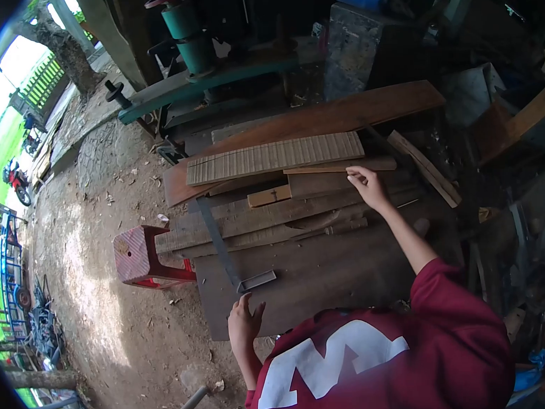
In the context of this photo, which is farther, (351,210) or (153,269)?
(153,269)

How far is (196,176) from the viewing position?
0.552 meters

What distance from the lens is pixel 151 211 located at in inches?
61.96

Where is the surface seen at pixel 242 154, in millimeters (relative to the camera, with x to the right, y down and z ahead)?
(-81, -132, 556)

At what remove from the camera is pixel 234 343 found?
0.337m

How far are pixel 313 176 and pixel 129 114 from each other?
633mm

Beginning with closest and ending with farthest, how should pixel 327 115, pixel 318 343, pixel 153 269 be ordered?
pixel 318 343
pixel 327 115
pixel 153 269

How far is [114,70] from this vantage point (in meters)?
2.004

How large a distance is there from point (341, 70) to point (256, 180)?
1155 mm

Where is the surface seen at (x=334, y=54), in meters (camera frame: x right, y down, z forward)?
(0.384, -0.981, 1.115)

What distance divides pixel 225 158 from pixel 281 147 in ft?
0.499

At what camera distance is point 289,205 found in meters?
0.571

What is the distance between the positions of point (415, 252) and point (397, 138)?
376 mm

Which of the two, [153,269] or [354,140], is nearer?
[354,140]

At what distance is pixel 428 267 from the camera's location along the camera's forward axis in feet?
1.006

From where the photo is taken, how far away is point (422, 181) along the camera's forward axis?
0.521 m

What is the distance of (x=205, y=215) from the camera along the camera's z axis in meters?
0.575

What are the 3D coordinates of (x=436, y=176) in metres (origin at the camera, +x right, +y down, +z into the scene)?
(0.492, -0.086, 0.508)

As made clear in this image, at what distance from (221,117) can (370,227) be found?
0.598m

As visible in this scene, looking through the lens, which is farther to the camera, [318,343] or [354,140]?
[354,140]

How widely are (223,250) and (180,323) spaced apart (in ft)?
3.743

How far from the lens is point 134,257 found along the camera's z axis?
929 mm

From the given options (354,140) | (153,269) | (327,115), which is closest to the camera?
(354,140)
